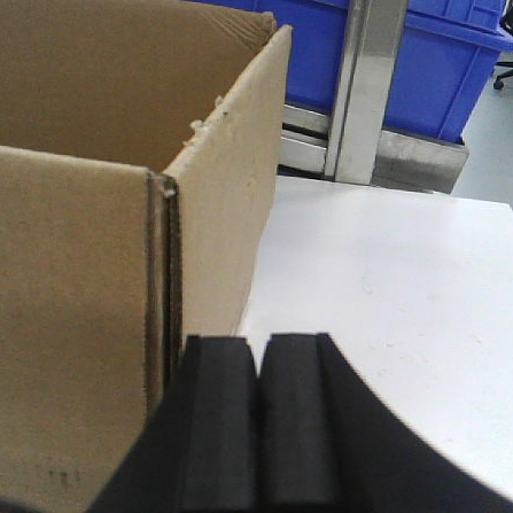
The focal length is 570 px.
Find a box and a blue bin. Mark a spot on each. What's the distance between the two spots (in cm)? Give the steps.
Box: pixel (74, 231), depth ≈ 17.2 cm
Blue bin: pixel (447, 60), depth ≈ 72.3 cm
Offset in the image plane ≈ 35.6 cm
Depth offset = 72.3 - 17.2 = 55.1 cm
Straight-line distance = sqrt(offset in the image plane^2 + depth offset^2) = sqrt(35.6^2 + 55.1^2) = 65.6 cm
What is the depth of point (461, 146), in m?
0.772
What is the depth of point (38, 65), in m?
0.434
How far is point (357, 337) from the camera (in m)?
0.493
